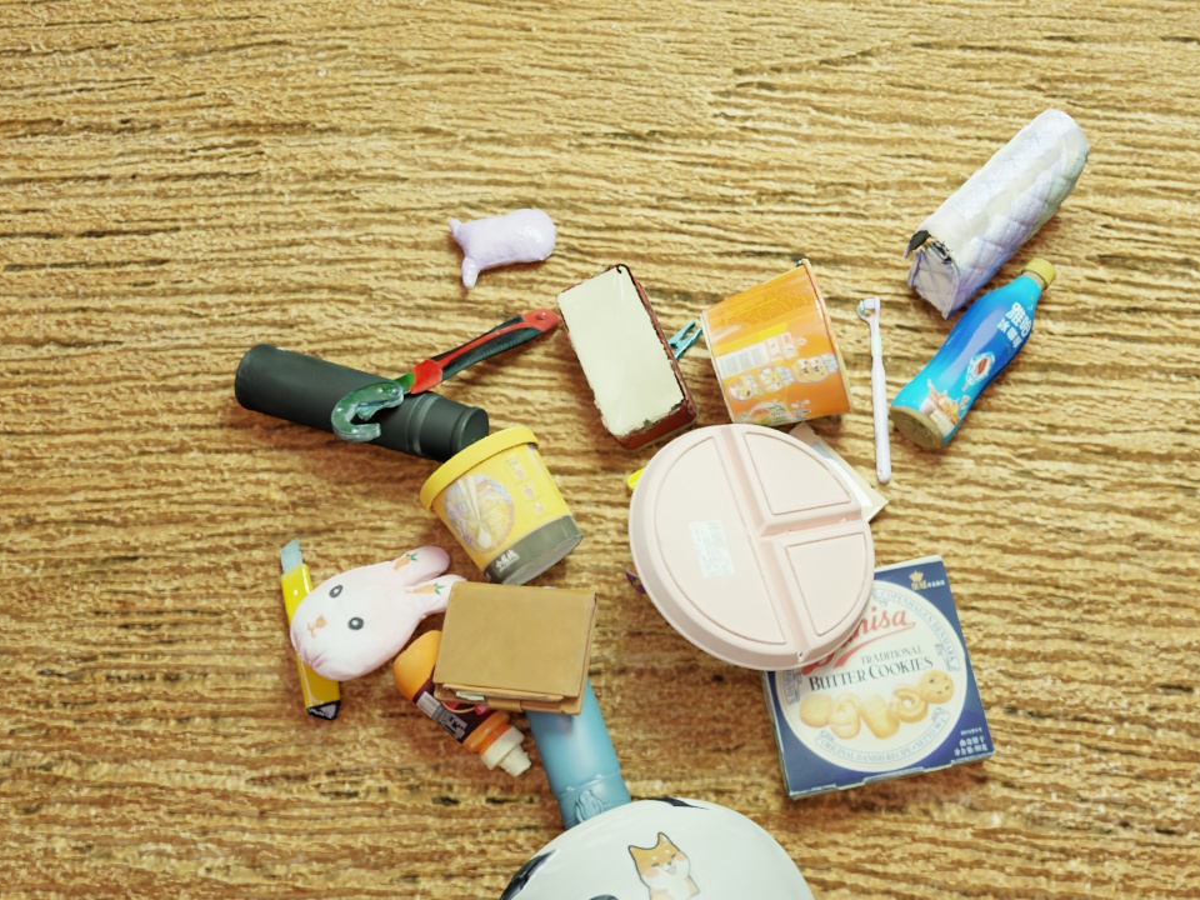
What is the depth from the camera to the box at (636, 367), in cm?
110.3
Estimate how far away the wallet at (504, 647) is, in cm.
97.9
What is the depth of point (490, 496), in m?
0.99
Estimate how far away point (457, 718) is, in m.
0.98
